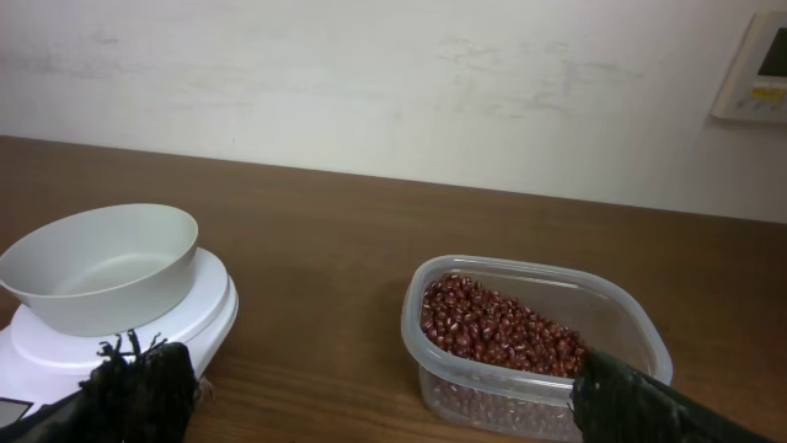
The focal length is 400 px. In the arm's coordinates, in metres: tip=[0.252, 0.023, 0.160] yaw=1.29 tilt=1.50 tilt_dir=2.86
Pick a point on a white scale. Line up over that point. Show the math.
White scale: at (51, 358)
Going straight down, the gripper lands: below the picture
Error right in the picture: about -0.213 m
Error up in the picture: about 0.113 m
Picture right, in the arm's axes = (cos(yaw), sin(yaw)) = (cos(1.29), sin(1.29)) = (0.277, 0.961)
Picture up, in the arm's axes = (-sin(yaw), cos(yaw)) = (-0.961, 0.277)
Move = error right * picture right + error up * picture up = -0.213 * (0.277, 0.961) + 0.113 * (-0.961, 0.277) = (-0.168, -0.173) m
New position = tip + move = (0.252, 0.023) + (-0.168, -0.173) = (0.084, -0.150) m
Distance to move = sqrt((-0.168)^2 + (-0.173)^2) = 0.241 m
Lined up already (within 0.02 m)? 0.241 >= 0.02, so no
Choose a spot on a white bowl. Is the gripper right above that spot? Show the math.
White bowl: at (96, 271)
Going straight down, the gripper lands: below the picture
Error right in the picture: about -0.235 m
Error up in the picture: about 0.195 m
Picture right, in the arm's axes = (cos(yaw), sin(yaw)) = (cos(1.29), sin(1.29)) = (0.277, 0.961)
Picture up, in the arm's axes = (-sin(yaw), cos(yaw)) = (-0.961, 0.277)
Move = error right * picture right + error up * picture up = -0.235 * (0.277, 0.961) + 0.195 * (-0.961, 0.277) = (-0.252, -0.172) m
New position = tip + move = (0.252, 0.023) + (-0.252, -0.172) = (0.000, -0.149) m
Distance to move = sqrt((-0.252)^2 + (-0.172)^2) = 0.305 m
Lined up (within 0.02 m)? 0.305 >= 0.02, so no
